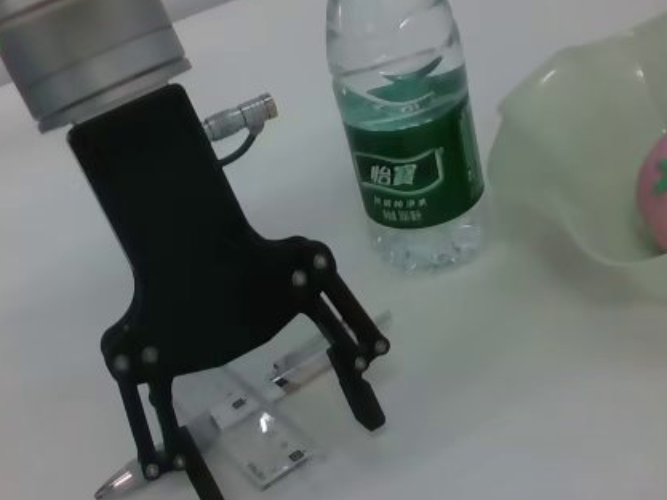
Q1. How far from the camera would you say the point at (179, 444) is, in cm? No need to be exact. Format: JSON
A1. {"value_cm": 35}

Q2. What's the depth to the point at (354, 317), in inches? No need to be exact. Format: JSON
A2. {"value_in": 13}

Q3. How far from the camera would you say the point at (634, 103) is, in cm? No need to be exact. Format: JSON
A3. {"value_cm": 49}

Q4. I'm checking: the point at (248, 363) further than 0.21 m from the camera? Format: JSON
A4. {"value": true}

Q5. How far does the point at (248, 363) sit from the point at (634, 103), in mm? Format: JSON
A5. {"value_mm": 234}

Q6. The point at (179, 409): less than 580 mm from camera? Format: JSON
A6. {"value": true}

